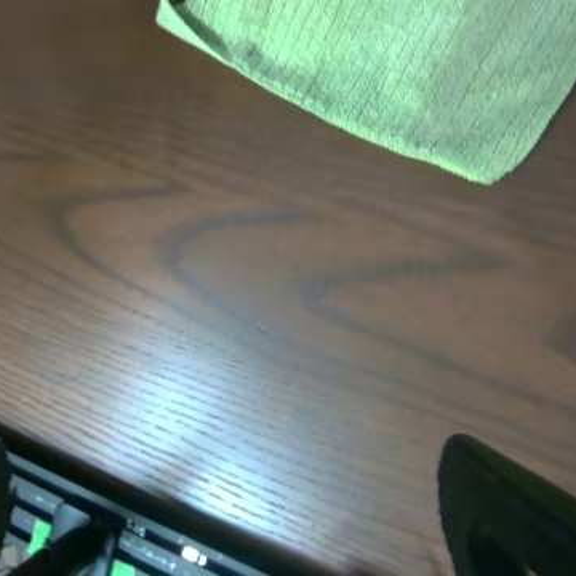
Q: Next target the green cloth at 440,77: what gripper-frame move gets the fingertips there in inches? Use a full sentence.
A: My fingers reach the green cloth at 440,77 once I move 4.9 in right, 2.2 in up and 9.7 in forward.
